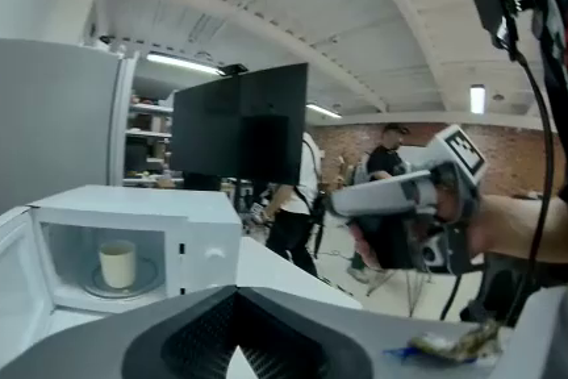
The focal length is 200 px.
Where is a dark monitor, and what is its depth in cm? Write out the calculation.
Pixel: (242, 126)
Opposite edges: (235, 177), (240, 73)
Span in pixels = sqrt((240 - 235)**2 + (177 - 73)**2) = 104 px
Real span ~ 72.3 cm
Depth = focal length * real span / span in pixels = 200 * 72.3 / 104 = 139.0 cm
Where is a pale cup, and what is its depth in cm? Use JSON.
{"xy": [116, 262], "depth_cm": 37.5}
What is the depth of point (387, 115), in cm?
413.3
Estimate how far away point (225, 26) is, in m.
2.29
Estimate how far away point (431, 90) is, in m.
2.84
